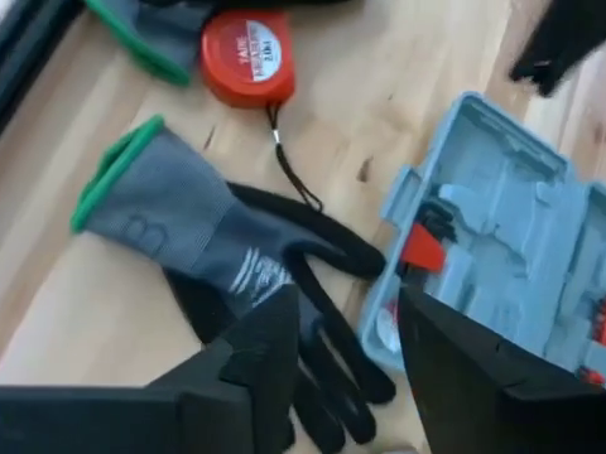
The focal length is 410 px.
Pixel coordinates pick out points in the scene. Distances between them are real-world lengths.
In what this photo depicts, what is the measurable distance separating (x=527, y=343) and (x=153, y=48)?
1.028 feet

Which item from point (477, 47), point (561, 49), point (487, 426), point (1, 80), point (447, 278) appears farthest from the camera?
point (477, 47)

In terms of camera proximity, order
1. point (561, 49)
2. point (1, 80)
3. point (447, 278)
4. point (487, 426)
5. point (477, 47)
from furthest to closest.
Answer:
point (477, 47) → point (447, 278) → point (1, 80) → point (561, 49) → point (487, 426)

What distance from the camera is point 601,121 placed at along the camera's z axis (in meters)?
0.365

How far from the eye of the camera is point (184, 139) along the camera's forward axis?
0.847 ft

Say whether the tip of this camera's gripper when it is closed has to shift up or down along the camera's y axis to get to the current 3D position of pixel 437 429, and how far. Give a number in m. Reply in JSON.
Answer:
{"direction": "down", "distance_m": 0.021}

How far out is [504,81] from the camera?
33.7 centimetres

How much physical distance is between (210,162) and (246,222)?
4.7 centimetres

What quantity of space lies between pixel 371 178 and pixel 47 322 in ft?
0.717

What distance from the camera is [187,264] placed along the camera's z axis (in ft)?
0.768

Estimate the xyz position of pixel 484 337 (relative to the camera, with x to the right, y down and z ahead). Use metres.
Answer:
(0.033, 0.020, 0.073)

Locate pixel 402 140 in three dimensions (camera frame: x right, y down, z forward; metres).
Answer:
(0.074, -0.064, 0.302)

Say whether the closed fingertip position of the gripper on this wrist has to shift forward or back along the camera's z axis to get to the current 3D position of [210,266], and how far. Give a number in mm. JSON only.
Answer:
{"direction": "forward", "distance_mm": 130}

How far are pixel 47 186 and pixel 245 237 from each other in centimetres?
11.5

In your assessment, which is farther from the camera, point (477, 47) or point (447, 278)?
point (477, 47)

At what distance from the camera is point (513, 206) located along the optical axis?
312 millimetres

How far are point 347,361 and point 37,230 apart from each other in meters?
0.197

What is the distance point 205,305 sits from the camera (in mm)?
239

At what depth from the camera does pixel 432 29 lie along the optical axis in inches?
12.66

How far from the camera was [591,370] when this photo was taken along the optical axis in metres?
0.310

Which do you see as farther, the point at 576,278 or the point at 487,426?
the point at 576,278

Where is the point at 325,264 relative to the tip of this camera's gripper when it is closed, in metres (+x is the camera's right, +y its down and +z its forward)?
(0.002, 0.005, 0.166)

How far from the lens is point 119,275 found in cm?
23.9

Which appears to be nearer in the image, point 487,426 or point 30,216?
point 487,426

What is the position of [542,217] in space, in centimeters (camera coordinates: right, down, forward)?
(18.6, -0.7, 31.0)

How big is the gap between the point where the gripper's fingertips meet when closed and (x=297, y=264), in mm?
150

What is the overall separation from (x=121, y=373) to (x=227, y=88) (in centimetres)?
17.8
